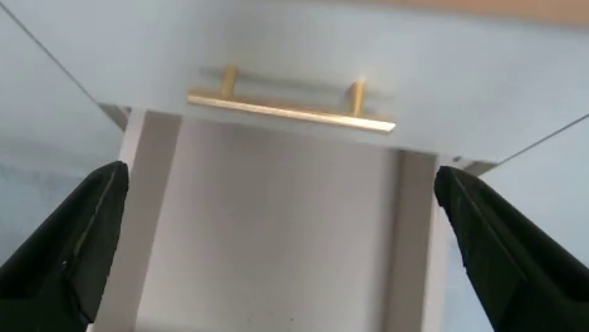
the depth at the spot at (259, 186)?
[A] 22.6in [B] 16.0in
[A] 22.6in
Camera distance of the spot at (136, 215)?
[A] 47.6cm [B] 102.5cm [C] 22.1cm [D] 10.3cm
[A] 47.6cm
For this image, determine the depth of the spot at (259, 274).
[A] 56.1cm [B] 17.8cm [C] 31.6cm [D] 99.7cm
[A] 56.1cm
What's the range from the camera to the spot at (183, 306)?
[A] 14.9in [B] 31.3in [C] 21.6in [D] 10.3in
[C] 21.6in
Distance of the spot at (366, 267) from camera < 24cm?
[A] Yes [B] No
[B] No
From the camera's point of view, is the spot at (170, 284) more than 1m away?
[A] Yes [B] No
[B] No
